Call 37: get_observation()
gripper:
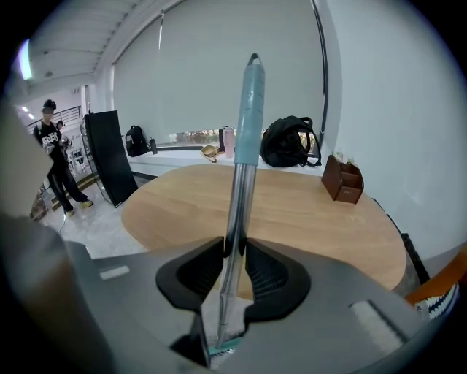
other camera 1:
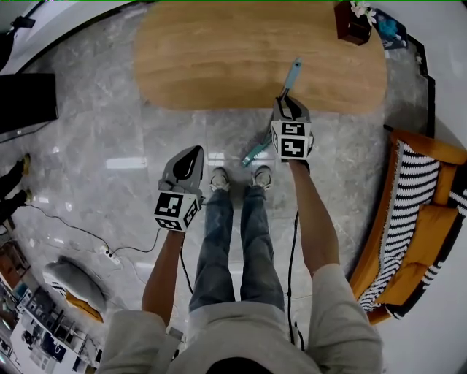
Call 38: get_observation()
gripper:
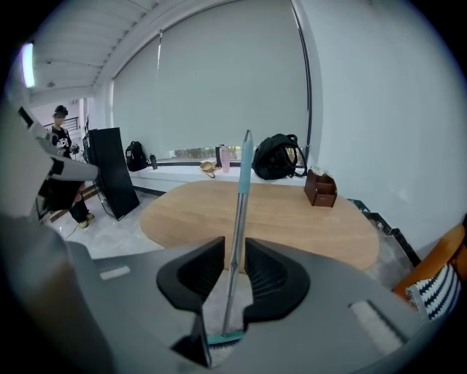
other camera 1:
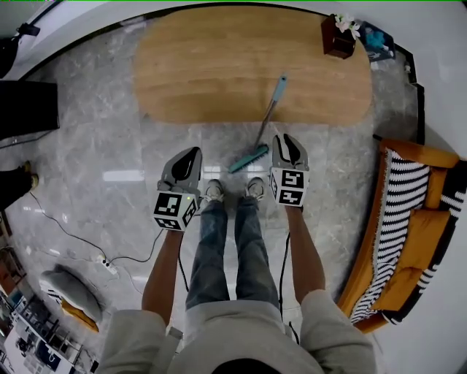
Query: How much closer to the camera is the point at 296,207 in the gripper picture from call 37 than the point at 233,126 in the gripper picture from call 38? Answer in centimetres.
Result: 72.0 cm
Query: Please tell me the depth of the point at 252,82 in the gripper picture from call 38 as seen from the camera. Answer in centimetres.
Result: Approximately 77.8 cm
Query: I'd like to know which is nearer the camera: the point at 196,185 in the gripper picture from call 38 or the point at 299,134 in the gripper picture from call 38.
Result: The point at 196,185 in the gripper picture from call 38
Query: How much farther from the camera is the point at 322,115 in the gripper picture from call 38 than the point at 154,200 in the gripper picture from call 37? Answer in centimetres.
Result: 26.5 cm
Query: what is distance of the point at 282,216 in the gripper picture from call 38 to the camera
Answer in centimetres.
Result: Approximately 37.3 cm
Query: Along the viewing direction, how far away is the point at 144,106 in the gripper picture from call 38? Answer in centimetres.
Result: Approximately 113.0 cm
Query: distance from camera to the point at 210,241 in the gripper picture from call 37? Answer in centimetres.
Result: Approximately 9.1 cm
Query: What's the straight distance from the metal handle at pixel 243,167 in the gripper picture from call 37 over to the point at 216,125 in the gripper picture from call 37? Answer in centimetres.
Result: Approximately 106.7 cm
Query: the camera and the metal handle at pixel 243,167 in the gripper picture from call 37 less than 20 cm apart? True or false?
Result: True
